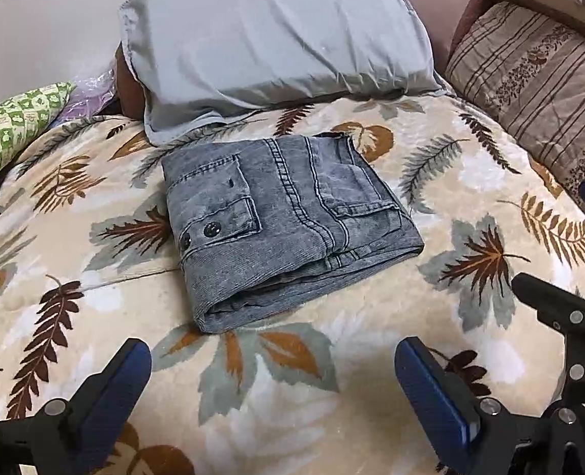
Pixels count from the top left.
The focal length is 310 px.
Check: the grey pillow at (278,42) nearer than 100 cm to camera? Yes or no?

Yes

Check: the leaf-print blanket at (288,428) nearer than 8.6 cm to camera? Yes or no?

No

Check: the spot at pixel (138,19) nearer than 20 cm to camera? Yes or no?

No

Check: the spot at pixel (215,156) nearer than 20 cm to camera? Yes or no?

No

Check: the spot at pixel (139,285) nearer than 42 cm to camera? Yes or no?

Yes

